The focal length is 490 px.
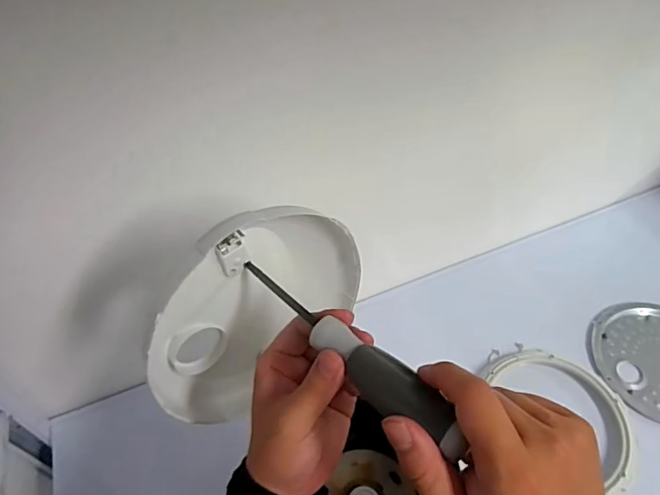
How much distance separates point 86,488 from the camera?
25.25 inches

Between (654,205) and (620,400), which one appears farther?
(654,205)

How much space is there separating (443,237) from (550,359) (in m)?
0.237

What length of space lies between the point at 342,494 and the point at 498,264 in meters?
0.443

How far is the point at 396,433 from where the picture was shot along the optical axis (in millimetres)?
260

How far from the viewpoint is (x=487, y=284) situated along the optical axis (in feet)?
2.594

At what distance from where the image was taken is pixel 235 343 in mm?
438

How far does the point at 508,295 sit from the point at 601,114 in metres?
0.315

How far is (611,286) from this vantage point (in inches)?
30.84

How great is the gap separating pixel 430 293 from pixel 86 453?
21.05 inches

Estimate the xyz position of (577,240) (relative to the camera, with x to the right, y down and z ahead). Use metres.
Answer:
(0.426, -0.014, 0.844)

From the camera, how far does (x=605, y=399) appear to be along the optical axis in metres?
0.651

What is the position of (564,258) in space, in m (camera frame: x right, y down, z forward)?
(0.388, 0.017, 0.814)

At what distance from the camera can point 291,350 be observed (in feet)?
1.178

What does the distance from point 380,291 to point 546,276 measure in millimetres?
268

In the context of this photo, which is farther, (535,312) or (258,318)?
(535,312)

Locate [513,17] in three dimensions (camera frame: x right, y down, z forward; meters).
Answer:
(0.259, -0.325, 0.679)

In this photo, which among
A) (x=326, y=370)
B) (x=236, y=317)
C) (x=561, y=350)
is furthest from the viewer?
(x=561, y=350)

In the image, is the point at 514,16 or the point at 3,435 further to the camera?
the point at 514,16

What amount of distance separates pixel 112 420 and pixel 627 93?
34.65 inches

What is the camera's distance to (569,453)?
0.244 m

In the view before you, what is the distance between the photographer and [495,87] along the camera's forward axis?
2.386 ft

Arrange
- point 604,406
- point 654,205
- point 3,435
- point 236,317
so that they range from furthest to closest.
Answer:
point 654,205 → point 604,406 → point 3,435 → point 236,317
